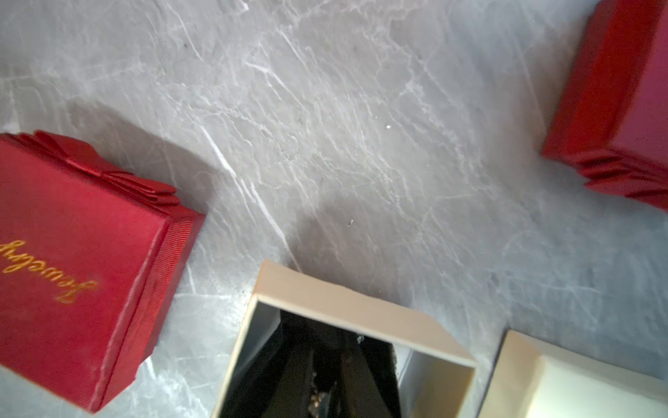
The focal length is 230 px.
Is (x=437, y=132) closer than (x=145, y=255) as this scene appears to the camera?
No

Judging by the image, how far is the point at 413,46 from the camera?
0.127m

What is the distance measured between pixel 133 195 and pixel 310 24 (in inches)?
4.66

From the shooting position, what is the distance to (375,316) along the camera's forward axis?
89mm

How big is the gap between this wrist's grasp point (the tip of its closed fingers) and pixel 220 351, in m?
0.078

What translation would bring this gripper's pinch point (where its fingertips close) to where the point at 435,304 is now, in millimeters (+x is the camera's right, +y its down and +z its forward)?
(60, 1, 34)

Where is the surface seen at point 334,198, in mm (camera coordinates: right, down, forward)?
(4, -3, 130)

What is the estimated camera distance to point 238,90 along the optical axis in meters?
0.130

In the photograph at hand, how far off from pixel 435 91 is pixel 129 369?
0.659ft

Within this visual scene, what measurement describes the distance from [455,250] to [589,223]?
7.3 centimetres

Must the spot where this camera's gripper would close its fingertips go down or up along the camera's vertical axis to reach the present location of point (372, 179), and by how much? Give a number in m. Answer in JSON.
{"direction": "up", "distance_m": 0.063}

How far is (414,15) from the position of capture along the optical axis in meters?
0.127

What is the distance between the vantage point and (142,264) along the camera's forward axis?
0.097m

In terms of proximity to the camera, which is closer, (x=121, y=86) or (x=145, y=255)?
(x=145, y=255)

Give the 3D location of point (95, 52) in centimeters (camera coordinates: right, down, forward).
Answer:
(-13.1, -8.0, 13.2)

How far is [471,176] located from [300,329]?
0.113 metres

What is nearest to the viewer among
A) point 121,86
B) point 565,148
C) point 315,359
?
point 315,359

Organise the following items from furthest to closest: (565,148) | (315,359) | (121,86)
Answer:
(121,86) → (565,148) → (315,359)

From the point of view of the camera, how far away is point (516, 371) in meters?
0.117

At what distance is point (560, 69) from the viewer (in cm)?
12.5

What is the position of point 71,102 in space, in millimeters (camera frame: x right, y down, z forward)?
(-146, -54, 133)

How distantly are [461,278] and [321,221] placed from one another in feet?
0.271

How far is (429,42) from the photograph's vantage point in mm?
127

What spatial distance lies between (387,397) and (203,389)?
11.0 centimetres

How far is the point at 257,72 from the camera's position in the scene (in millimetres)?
130

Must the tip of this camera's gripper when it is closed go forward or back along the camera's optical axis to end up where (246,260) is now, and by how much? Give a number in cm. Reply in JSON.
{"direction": "forward", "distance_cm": 3.7}

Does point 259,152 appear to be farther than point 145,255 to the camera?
Yes
